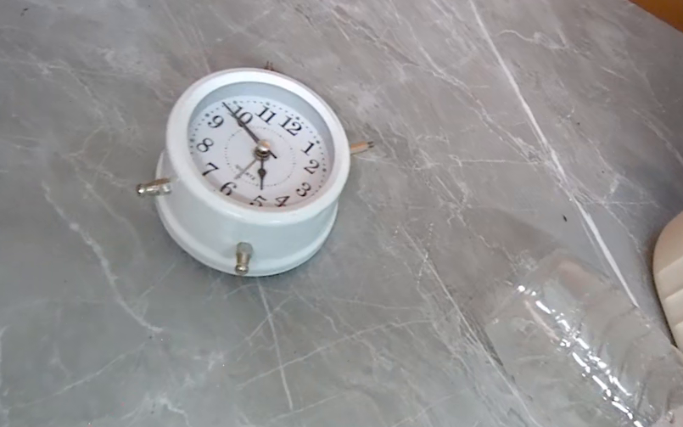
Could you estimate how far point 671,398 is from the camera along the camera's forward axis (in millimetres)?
242

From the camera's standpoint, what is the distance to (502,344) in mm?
284

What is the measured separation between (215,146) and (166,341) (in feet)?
0.275

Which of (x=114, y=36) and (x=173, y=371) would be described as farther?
(x=114, y=36)

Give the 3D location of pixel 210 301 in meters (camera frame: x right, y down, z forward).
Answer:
(-0.058, 0.039, 0.281)

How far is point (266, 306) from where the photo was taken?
285mm

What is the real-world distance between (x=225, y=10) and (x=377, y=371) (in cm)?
21.8

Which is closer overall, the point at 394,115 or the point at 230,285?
the point at 230,285

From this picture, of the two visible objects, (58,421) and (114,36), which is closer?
(58,421)

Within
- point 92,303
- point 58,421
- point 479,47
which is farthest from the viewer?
point 479,47

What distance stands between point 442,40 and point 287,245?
0.201 meters

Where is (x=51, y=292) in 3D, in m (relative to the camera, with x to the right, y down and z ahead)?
(-0.120, 0.032, 0.269)

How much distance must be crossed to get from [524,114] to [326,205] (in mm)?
191

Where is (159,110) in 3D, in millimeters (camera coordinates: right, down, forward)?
(-90, -49, 319)

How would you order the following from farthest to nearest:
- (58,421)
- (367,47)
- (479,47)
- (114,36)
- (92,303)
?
1. (479,47)
2. (367,47)
3. (114,36)
4. (92,303)
5. (58,421)

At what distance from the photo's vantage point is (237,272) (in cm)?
27.4

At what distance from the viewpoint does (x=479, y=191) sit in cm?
34.6

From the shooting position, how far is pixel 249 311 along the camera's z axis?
0.927 ft

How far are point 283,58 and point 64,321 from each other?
17.7cm

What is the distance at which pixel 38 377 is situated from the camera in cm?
25.4

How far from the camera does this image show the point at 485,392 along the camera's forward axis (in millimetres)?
290

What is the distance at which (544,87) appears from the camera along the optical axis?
0.400m

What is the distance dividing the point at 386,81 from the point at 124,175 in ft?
0.524
